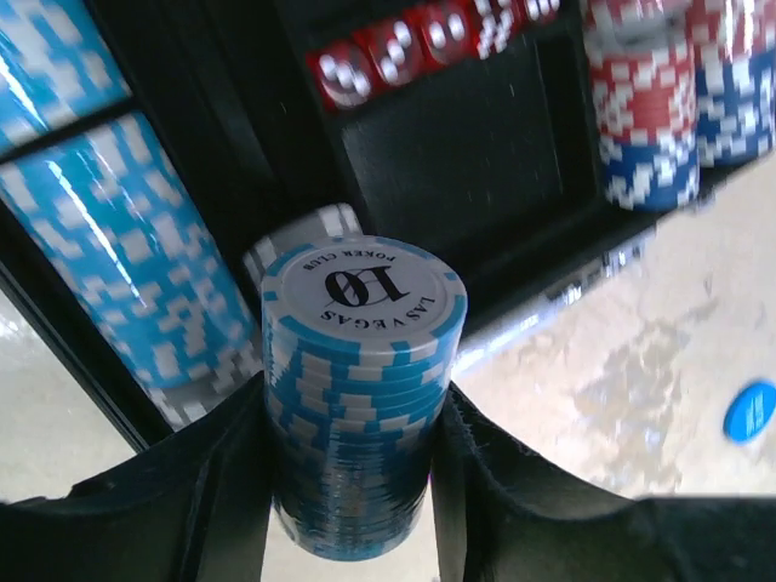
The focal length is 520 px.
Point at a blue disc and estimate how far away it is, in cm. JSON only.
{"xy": [753, 406], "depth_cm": 37.1}
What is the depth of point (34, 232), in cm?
12.5
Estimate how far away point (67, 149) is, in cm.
11.5
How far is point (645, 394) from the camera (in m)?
0.320
